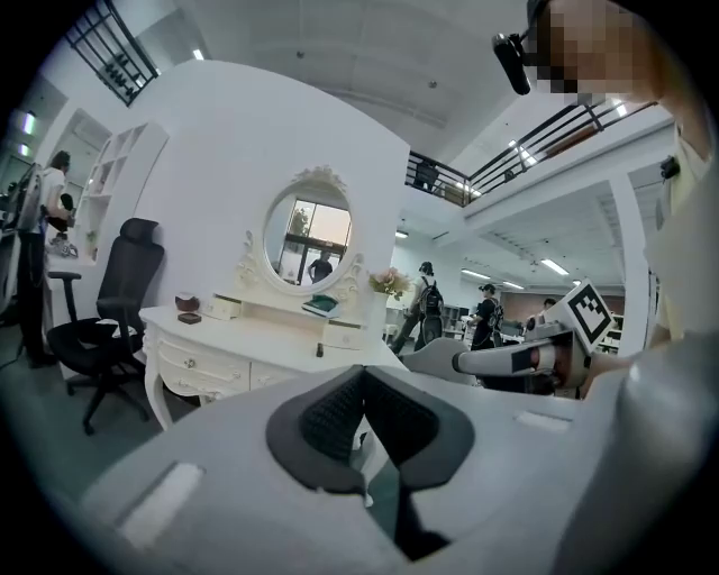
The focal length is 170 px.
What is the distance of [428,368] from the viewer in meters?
1.019

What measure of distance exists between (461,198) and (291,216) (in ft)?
10.968

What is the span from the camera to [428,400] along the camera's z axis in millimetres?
62

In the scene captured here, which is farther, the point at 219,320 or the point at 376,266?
the point at 376,266

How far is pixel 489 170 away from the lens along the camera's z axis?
254.7 centimetres

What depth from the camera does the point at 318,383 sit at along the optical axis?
8.5cm

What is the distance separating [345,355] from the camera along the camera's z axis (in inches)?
22.03

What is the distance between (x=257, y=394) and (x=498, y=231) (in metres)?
3.908

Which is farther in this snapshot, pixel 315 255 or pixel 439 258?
pixel 439 258

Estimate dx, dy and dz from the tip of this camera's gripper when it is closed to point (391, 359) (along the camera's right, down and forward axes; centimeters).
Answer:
(10.2, 22.8, 47.5)

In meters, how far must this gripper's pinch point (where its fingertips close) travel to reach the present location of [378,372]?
0.011

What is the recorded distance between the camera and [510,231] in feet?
8.204

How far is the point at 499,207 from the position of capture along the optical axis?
6.598 ft

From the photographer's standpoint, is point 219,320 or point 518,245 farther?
point 518,245

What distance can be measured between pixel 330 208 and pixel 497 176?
3353 mm

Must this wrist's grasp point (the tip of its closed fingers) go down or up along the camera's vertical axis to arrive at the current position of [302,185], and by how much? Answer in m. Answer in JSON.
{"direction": "up", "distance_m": 0.589}

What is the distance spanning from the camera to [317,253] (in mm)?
894

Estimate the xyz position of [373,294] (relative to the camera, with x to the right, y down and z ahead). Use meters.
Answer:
(0.060, 0.058, 0.834)

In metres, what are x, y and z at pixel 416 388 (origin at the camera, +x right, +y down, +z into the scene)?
(0.028, 0.053, 0.076)

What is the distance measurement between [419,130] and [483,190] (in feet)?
5.668

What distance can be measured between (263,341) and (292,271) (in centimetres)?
44.4

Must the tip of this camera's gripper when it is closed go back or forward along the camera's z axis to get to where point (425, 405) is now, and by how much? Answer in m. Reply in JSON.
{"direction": "back", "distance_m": 0.052}

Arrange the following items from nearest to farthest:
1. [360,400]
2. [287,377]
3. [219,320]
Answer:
[360,400] < [287,377] < [219,320]

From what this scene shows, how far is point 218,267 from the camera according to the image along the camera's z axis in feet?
2.544

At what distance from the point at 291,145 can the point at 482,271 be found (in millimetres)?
5298

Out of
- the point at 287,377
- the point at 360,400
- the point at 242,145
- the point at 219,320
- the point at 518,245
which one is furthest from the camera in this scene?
the point at 518,245

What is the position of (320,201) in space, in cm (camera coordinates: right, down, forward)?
(-22.4, -45.0, 87.0)
